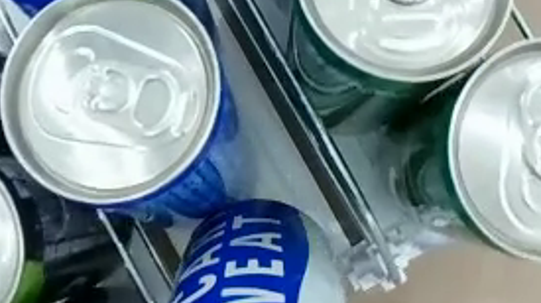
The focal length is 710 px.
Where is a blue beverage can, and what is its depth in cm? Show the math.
Location: (117, 97)
Edges: (3, 118), (229, 91)
Span in the image = √((229 − 3)² + (118 − 91)²) = 228 px
Actual span ≈ 5.3 cm
Depth = focal length × actual span / span in the image = 710 × 5.3 / 228 = 16.5 cm
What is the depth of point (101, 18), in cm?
16.1
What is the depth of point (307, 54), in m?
0.187
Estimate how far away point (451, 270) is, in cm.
29.4
